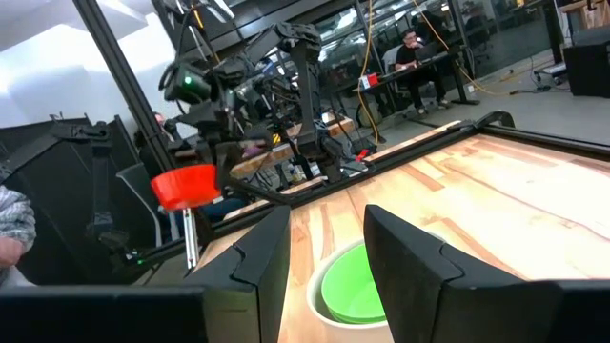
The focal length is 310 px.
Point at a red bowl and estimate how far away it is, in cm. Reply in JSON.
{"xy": [185, 189], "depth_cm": 49.7}
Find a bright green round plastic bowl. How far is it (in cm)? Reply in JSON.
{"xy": [350, 295], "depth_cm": 33.7}
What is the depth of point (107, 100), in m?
3.374
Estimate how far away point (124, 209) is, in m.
2.547
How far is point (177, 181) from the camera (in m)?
0.494
